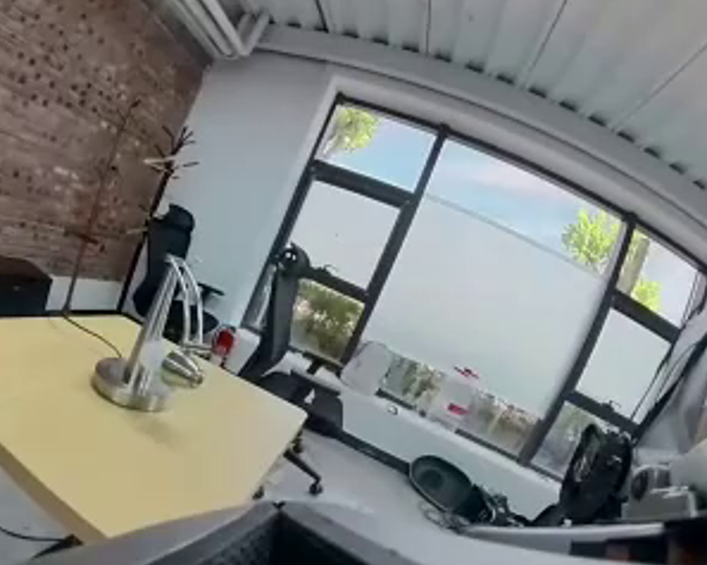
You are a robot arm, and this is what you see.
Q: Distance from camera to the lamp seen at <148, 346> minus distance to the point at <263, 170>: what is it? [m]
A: -2.26
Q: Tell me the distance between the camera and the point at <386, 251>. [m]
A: 2.90
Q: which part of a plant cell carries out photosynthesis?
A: the chloroplast
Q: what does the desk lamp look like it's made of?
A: it looks like it's made of shiny silver metal.
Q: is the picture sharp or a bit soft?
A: it's a bit soft and blurry, without much fine detail.
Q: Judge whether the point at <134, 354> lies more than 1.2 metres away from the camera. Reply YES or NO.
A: NO
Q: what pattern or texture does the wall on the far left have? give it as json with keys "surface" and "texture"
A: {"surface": "left wall", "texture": "rough reddish-brown brick"}
